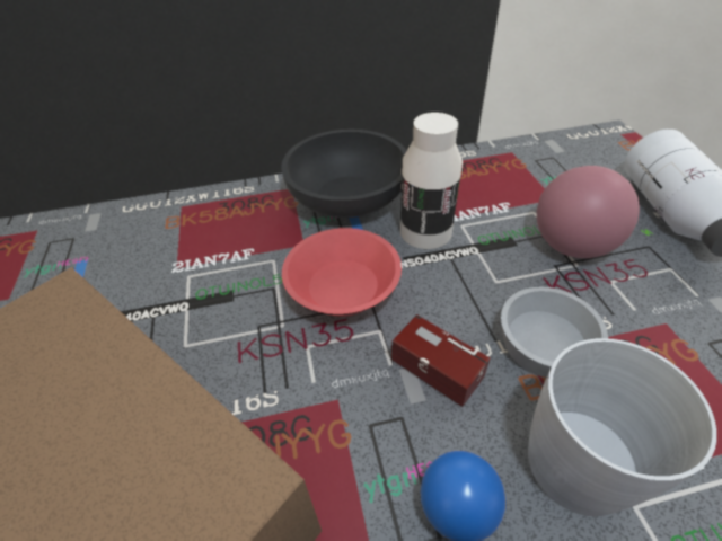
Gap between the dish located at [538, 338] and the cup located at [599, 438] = 1.7 centimetres
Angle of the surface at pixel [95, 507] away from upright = 90°
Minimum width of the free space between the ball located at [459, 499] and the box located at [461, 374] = 3.6 centimetres
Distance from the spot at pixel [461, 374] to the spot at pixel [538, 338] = 7.2 centimetres
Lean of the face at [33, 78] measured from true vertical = 0°
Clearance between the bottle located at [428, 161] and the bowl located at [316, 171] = 0.5 centimetres
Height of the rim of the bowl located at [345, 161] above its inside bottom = 3.4 centimetres
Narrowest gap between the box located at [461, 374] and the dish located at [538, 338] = 1.9 centimetres
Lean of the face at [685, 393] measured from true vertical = 1°
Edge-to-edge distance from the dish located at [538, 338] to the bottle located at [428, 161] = 8.0 centimetres
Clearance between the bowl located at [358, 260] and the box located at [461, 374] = 2.3 centimetres
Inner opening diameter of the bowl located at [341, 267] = 7.7 centimetres
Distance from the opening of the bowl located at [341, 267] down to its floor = 1.9 centimetres
